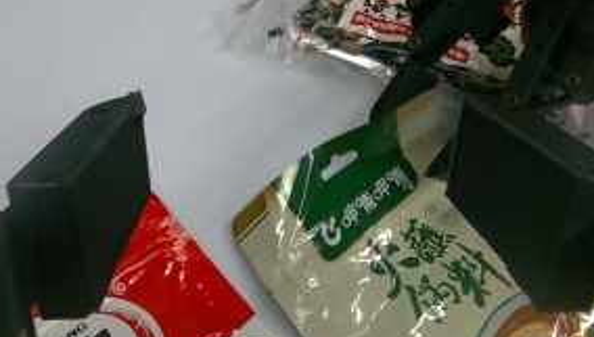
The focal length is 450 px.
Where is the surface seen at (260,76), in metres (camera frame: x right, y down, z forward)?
(-0.023, -0.058, 0.281)

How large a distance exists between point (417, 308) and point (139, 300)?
0.402ft

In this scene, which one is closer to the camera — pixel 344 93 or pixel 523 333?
pixel 523 333

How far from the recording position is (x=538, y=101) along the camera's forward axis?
188 millimetres

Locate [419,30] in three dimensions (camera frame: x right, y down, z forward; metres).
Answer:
(0.061, -0.070, 0.228)

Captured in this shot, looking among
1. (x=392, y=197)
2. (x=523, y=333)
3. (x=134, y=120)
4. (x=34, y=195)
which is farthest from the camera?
(x=392, y=197)

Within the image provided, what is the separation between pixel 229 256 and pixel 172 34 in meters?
0.160

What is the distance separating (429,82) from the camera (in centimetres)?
22.9

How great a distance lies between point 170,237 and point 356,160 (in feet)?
0.333

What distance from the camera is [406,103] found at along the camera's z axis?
230mm

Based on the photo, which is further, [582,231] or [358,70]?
[358,70]

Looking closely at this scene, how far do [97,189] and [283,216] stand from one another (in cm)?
14.5

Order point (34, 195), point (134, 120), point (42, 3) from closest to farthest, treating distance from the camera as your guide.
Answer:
point (34, 195) → point (134, 120) → point (42, 3)

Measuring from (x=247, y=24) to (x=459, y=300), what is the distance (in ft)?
0.684

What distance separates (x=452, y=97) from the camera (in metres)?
0.269

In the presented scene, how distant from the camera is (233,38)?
11.59 inches

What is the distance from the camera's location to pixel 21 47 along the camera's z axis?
0.274m

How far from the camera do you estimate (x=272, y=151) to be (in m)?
0.252

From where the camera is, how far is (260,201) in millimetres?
225

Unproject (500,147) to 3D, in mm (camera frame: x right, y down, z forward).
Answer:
(40, -4, 91)

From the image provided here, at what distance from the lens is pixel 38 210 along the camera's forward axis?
71mm

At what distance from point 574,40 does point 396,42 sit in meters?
0.119

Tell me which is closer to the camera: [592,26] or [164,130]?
[592,26]
